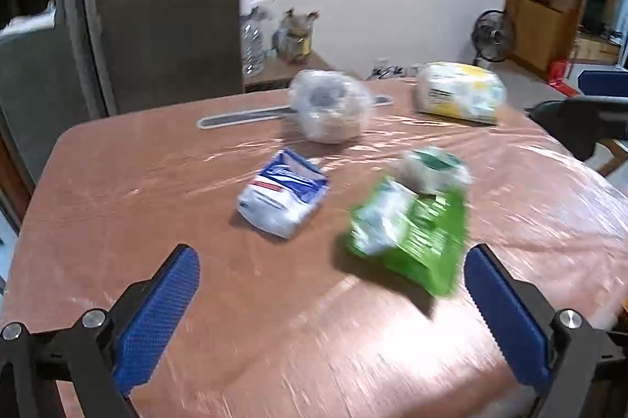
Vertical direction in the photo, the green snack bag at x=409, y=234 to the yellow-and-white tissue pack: up.
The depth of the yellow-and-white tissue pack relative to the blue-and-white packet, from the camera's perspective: farther.
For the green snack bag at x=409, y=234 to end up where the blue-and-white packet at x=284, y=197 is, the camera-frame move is 10 centimeters left, 3 centimeters up and 2 centimeters forward.
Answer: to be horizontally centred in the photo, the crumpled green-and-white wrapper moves left.
